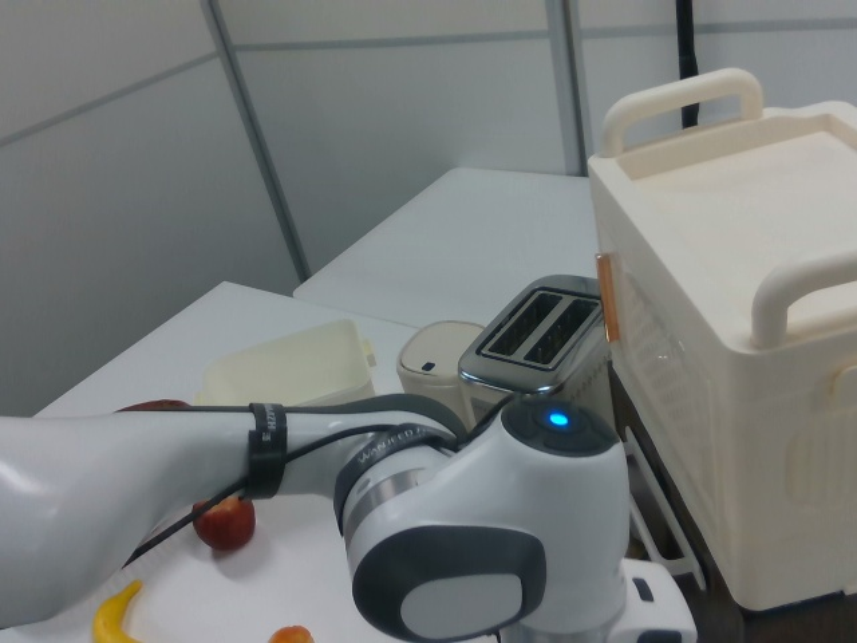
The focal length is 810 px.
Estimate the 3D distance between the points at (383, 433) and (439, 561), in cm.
11.3
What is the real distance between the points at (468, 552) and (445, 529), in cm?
1.8
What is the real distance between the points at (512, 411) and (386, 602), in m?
0.13
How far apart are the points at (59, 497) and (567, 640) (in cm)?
30.7
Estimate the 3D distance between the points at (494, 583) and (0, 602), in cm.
25.3
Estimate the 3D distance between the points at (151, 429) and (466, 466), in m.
0.19
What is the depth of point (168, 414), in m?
0.51
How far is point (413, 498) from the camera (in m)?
0.47
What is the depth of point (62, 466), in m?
0.42
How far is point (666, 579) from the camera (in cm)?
56.5
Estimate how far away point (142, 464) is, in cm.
46.0
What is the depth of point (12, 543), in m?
0.39
